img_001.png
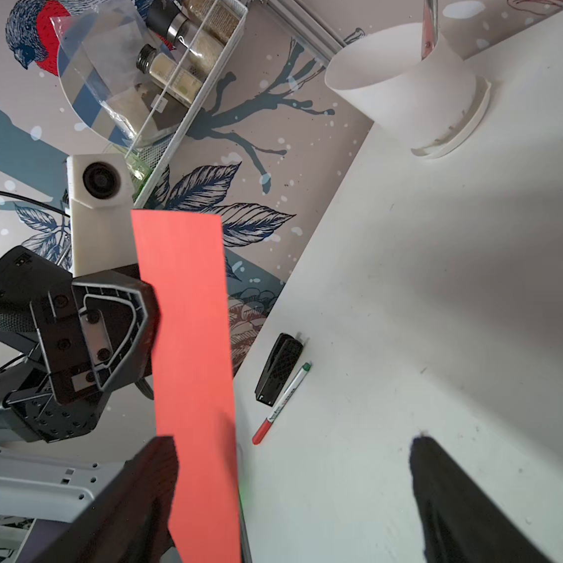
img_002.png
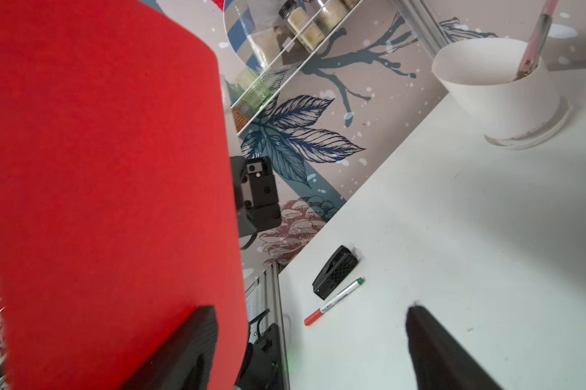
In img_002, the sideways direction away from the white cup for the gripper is left.
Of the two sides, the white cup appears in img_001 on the right.
